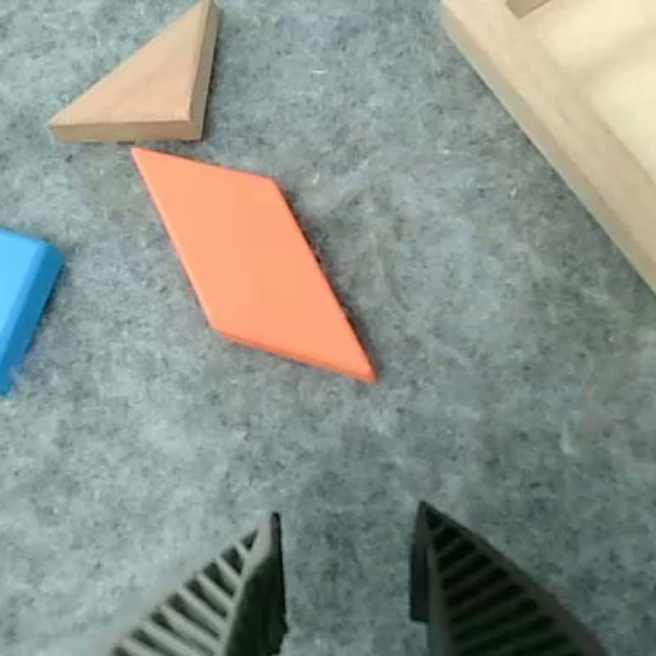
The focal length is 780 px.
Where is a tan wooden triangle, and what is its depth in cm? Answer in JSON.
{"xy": [148, 90], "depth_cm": 18.8}
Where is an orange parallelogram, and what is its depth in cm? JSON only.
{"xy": [252, 260], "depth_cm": 17.4}
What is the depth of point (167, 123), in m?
0.19
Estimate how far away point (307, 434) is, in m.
0.17
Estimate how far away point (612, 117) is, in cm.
16.9
